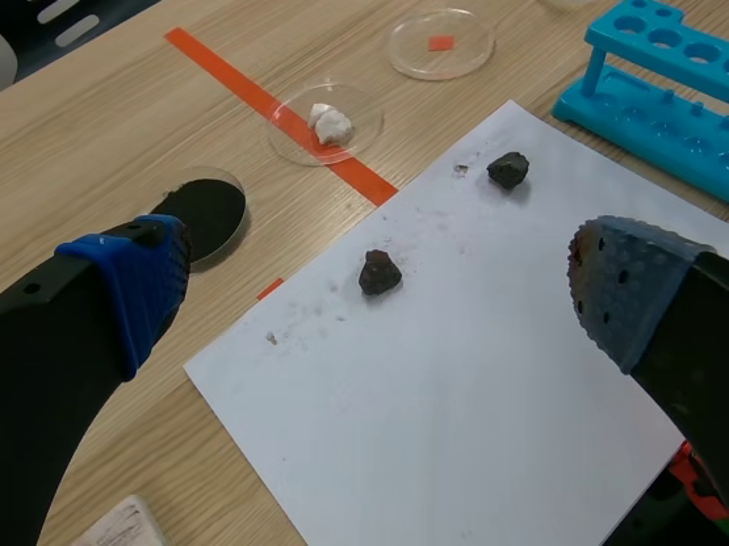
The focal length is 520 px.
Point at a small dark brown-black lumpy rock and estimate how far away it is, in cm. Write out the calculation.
Location: (380, 276)
Edge pixels: (365, 257), (387, 290)
Apparent size = √((387 − 365)² + (290 − 257)²) = 40 px
Actual size ≈ 2.4 cm
Depth = focal length × actual size ÷ apparent size = 520 × 2.4 ÷ 40 = 31.2 cm
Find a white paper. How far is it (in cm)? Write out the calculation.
Location: (444, 411)
Edge pixels: (380, 208), (625, 511)
Apparent size = √((625 − 380)² + (511 − 208)²) = 390 px
Actual size ≈ 21.5 cm
Depth = focal length × actual size ÷ apparent size = 520 × 21.5 ÷ 390 = 28.7 cm
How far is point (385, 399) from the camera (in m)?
0.282
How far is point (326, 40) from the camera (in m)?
0.479
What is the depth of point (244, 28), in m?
0.512
